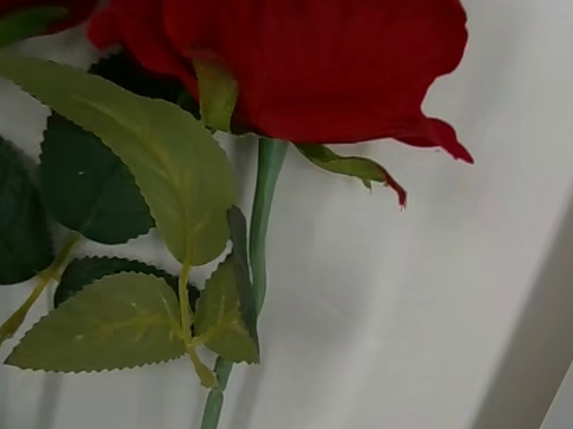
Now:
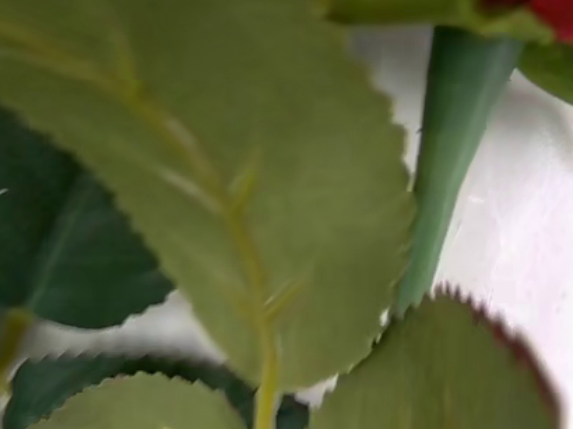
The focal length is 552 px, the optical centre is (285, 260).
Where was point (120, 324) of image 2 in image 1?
[125, 242]
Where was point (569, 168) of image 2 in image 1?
[350, 189]
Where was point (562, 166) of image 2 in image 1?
[347, 188]
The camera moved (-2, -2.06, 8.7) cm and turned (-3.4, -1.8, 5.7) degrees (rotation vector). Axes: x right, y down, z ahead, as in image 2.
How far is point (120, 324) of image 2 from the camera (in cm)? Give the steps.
Same point in image 1: (125, 242)
Lens distortion: small
With the camera's turn undone = (125, 242) rotated by (3.4, 1.8, -5.7) degrees = (141, 225)
Disparity in y = 225 - 324 = -99 px
Pixels from centre = 225 - 260 = -35 px
Depth = (focal length * move down - pixels from centre * move ahead) / disparity = (552 * (-2.06) - (-35) * 8.7) / (-99) = (-1137.12 - (-304.5)) / (-99) = -832.62 / (-99) = 8.4 cm
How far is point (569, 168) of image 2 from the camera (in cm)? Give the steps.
Same point in image 1: (350, 189)
Lens distortion: small
With the camera's turn undone = (350, 189) rotated by (3.4, 1.8, -5.7) degrees = (359, 148)
Disparity in x = 359 - 569 = -210 px
Pixels from centre = 359 - 285 = 74 px
Depth = (focal length * move right - pixels from centre * move ahead) / disparity = (552 * (-2) - 74 * 8.7) / (-210) = (-1104 - 643.8) / (-210) = -1747.8 / (-210) = 8.3 cm
